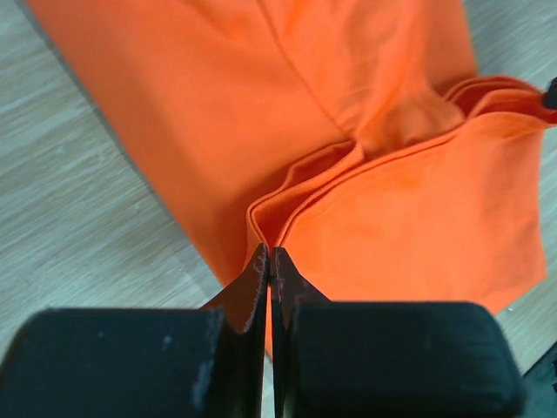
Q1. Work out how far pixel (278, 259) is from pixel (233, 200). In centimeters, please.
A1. about 6.7 cm

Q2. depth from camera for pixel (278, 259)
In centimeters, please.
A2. about 12.4 cm

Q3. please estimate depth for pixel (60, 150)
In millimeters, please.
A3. about 152 mm

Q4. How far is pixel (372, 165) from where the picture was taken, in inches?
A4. about 7.8 in

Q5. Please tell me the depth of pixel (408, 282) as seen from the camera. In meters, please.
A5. about 0.244 m

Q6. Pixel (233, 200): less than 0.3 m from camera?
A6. yes

